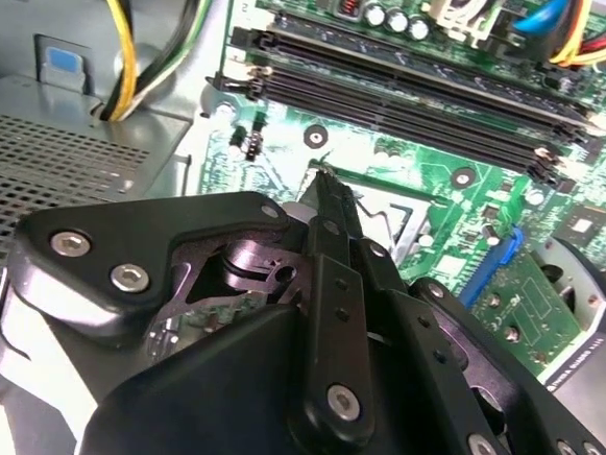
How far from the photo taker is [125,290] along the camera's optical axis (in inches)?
2.69

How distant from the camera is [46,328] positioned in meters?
0.067

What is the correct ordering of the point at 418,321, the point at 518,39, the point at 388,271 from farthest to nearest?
the point at 518,39, the point at 388,271, the point at 418,321

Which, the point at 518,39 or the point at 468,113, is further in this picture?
the point at 468,113

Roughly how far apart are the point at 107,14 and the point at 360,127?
122 millimetres

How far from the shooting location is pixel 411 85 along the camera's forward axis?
0.573 feet

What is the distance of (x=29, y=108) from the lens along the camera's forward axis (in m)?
0.169

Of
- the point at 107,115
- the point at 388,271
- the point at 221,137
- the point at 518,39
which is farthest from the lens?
the point at 221,137

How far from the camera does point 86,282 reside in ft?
0.216

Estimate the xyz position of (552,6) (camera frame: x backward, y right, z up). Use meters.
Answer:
(-0.130, 0.079, 0.070)

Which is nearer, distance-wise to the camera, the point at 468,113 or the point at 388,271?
the point at 388,271

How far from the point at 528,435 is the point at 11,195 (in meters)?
0.152

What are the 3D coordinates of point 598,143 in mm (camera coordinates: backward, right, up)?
(-168, 121, 34)

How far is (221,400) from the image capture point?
6.3 centimetres

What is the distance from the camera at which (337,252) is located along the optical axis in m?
0.114

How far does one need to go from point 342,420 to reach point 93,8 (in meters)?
0.194

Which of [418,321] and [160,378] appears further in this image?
[418,321]

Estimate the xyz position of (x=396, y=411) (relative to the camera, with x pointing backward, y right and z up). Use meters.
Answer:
(-0.077, 0.018, -0.034)

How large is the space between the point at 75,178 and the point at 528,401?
147mm

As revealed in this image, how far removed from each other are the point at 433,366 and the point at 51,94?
195 millimetres

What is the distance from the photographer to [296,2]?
0.163m

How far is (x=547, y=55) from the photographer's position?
0.486ft

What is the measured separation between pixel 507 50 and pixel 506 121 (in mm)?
42
